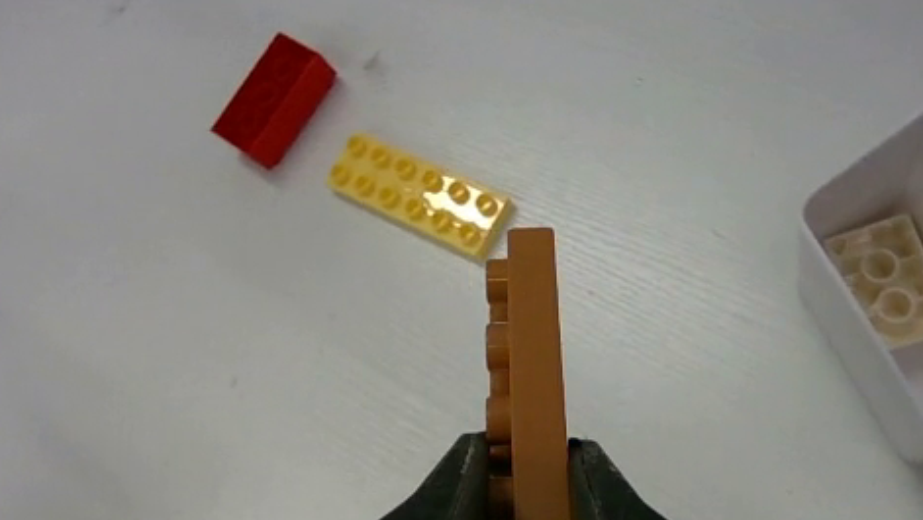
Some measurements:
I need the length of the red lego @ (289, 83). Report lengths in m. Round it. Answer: 0.06 metres
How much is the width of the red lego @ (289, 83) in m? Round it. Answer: 0.04 metres
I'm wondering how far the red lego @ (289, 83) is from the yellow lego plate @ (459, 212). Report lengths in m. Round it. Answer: 0.12 metres
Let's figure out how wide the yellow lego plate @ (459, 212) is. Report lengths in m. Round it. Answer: 0.03 metres
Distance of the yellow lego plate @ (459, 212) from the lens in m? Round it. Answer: 0.36 metres
